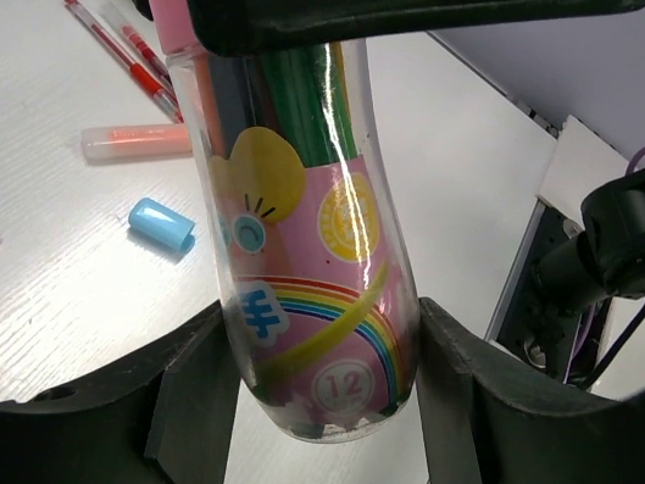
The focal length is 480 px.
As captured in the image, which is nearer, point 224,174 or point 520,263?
point 224,174

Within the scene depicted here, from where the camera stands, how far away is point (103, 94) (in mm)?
381

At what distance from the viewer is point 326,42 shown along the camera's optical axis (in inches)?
3.11

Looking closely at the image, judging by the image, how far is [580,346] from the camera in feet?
1.459

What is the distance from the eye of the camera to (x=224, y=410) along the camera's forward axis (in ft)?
0.400

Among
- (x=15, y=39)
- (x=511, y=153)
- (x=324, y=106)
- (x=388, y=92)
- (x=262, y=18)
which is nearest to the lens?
(x=262, y=18)

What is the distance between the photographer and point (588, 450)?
1.76 inches

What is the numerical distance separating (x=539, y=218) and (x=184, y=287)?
383 millimetres

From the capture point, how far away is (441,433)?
102 mm

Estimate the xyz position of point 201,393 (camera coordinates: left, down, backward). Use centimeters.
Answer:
(2.6, 3.3, -10.4)

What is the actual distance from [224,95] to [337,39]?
0.028 metres

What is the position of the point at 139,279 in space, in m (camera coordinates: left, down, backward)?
(0.122, 0.025, -0.323)

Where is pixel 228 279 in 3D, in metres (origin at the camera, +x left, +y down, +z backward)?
(0.022, 0.009, -0.113)

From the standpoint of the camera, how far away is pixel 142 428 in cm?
7.5

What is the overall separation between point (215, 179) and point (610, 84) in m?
0.651

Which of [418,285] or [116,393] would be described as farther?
[418,285]

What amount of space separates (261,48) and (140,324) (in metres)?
0.270

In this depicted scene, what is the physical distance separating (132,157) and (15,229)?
0.094m

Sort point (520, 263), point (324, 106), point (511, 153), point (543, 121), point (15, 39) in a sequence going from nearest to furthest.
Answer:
point (324, 106) < point (15, 39) < point (520, 263) < point (511, 153) < point (543, 121)

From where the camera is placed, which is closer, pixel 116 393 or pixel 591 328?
pixel 116 393

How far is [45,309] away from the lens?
294 millimetres

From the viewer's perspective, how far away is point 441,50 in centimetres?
59.8

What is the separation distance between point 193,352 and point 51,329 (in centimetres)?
23.5
